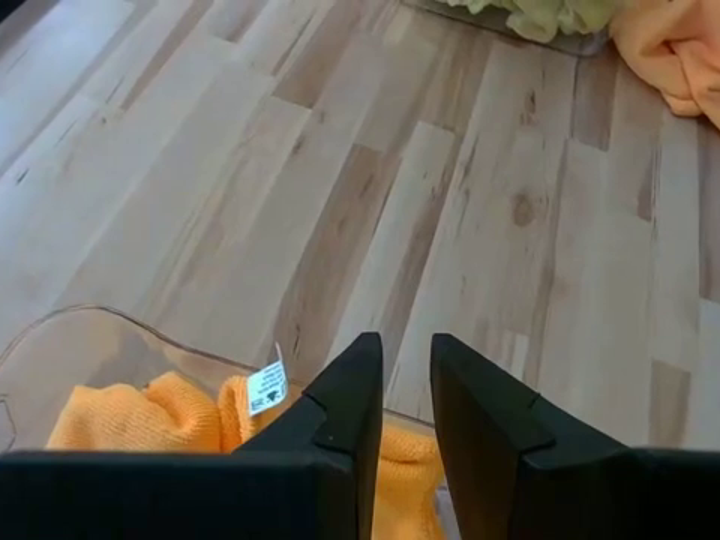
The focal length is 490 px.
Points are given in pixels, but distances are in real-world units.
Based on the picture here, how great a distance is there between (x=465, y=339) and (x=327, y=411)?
289 millimetres

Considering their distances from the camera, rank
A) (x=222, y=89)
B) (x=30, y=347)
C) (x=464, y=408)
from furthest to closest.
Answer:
(x=222, y=89), (x=30, y=347), (x=464, y=408)

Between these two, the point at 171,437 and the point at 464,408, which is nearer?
the point at 464,408

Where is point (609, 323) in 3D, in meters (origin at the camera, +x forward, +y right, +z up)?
(0.366, 0.191, -0.041)

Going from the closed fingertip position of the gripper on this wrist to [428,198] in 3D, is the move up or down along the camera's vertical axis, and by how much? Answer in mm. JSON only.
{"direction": "up", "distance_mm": 78}

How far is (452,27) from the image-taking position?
0.50 meters

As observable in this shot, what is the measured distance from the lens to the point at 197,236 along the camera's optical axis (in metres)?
0.35

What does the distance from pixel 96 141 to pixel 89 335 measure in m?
0.16

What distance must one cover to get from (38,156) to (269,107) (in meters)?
0.18

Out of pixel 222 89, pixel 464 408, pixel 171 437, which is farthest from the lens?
pixel 222 89

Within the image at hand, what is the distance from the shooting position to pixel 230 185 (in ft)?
1.24

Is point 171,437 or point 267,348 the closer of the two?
point 171,437

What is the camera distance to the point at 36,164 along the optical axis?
361mm

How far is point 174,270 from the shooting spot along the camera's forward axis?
0.34m

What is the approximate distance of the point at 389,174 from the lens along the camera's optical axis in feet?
1.32

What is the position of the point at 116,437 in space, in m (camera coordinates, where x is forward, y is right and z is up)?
(0.220, -0.111, -0.076)

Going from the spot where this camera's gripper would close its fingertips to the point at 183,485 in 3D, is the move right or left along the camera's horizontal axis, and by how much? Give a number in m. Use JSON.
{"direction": "left", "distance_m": 0.024}

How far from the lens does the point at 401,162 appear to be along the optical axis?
16.08 inches

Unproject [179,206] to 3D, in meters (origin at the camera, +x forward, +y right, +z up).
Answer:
(0.362, -0.134, 0.047)

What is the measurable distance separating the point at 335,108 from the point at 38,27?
26.5cm

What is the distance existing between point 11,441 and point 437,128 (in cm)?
38.3

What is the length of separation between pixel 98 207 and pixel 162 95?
4.62 inches

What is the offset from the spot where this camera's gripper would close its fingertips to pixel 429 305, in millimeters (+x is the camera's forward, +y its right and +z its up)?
(244, 39, -6)

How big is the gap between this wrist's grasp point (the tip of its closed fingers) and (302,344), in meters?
0.23

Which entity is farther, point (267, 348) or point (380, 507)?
point (267, 348)

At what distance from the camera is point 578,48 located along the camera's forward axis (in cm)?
51.0

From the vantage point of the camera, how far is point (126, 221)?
1.150 ft
